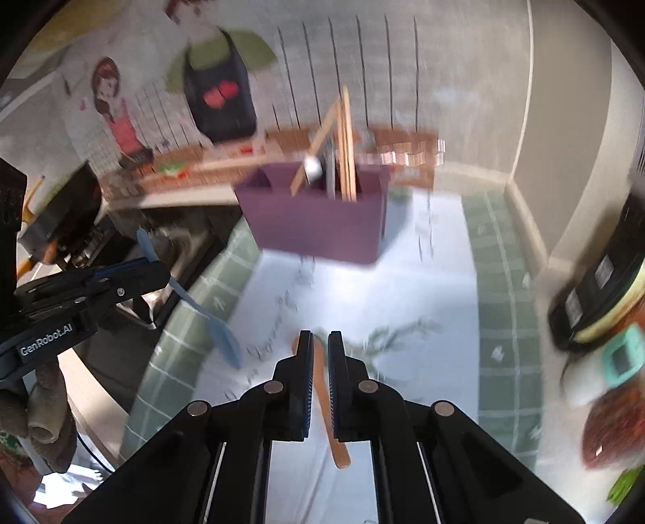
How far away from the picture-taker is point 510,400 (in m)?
0.174

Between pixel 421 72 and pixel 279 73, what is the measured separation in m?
0.225

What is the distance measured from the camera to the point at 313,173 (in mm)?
288

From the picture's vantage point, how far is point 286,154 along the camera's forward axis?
0.436 metres

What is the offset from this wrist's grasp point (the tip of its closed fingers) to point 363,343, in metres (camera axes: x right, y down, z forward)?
(0.043, 0.037, 0.124)

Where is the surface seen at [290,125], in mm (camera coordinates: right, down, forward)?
(-56, -266, 386)

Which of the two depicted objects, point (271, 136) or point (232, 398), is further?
point (271, 136)

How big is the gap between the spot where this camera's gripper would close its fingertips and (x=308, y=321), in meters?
0.152

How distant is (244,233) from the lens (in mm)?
374

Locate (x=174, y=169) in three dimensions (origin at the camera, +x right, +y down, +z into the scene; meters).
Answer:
(-0.388, -0.275, 0.529)

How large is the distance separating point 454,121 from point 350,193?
0.223 metres

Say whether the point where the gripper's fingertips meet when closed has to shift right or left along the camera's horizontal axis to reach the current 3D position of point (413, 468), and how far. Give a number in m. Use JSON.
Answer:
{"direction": "right", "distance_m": 0.020}

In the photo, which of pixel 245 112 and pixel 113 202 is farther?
pixel 113 202

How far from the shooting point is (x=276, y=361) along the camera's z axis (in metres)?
0.252

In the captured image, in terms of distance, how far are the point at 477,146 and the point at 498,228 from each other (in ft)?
0.466

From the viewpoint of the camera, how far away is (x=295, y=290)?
30.8 centimetres

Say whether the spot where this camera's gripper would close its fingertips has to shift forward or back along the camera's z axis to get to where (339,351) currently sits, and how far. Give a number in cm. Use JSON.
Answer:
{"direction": "back", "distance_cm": 2.8}

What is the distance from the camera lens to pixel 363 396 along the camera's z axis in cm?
7.0

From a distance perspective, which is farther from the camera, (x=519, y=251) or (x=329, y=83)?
(x=329, y=83)

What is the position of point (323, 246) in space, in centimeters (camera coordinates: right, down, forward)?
(0.3, -3.4, 31.1)

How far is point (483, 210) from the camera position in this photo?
33.5cm

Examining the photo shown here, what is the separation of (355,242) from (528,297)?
0.769 feet

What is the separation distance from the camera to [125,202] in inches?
25.07

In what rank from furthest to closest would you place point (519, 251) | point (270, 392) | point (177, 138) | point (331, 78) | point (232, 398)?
1. point (177, 138)
2. point (331, 78)
3. point (519, 251)
4. point (232, 398)
5. point (270, 392)

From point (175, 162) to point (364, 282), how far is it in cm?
56.5

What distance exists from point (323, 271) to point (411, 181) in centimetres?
23.6

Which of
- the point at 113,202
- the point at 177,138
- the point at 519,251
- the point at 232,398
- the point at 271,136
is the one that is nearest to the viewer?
the point at 232,398
